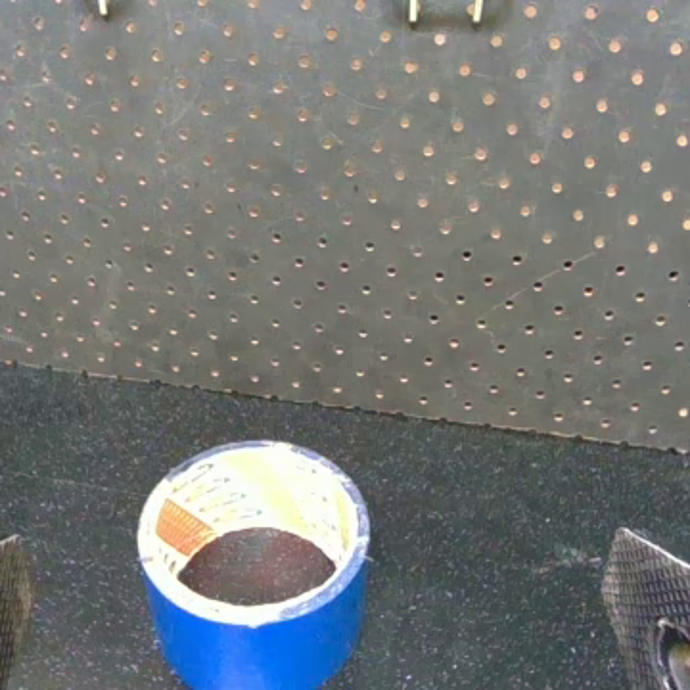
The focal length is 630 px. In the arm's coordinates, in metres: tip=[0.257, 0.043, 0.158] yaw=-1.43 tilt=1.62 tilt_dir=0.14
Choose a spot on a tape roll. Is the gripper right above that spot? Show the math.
Tape roll: at (255, 574)
Spot straight below the gripper: below the image
Gap right in the image ≈ -0.033 m
Gap up in the image ≈ 0.110 m
Image right, in the arm's axes = (cos(yaw), sin(yaw)) = (cos(-1.43), sin(-1.43)) = (0.140, -0.990)
Image up, in the arm's axes = (-sin(yaw), cos(yaw)) = (0.990, 0.140)
Move = gap right × image right + gap up × image up = -0.033 × (0.140, -0.990) + 0.110 × (0.990, 0.140) = (0.104, 0.048) m
Goal = tip + move = (0.257, 0.043) + (0.104, 0.048) = (0.361, 0.091) m
Distance to move = √(0.104² + 0.048²) = 0.115 m
Lined up (within 0.02 m)? 0.115 ≥ 0.02, so no
